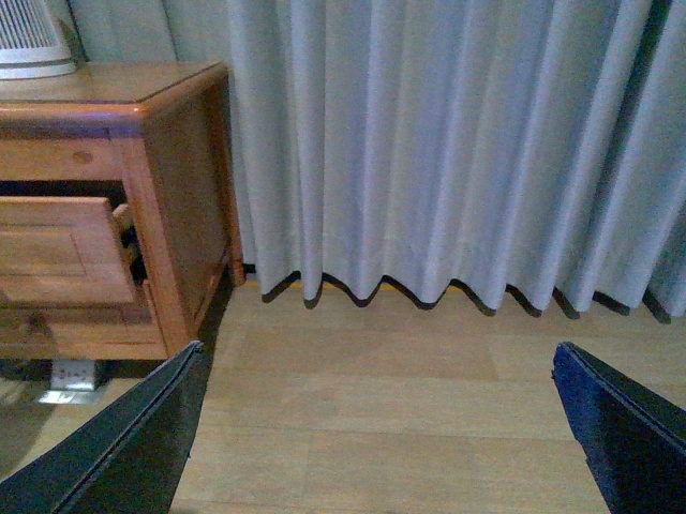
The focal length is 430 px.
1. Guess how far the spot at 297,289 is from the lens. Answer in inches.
Roughly 41.5 in.
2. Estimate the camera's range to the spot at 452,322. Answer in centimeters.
Roughly 94.0 cm.
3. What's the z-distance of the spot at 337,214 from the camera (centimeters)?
Roughly 90.9 cm.
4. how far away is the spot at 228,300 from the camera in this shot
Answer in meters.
Roughly 1.021 m.
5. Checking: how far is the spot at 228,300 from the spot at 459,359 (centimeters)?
Roughly 54.3 cm.
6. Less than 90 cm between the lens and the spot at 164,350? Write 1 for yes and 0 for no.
1
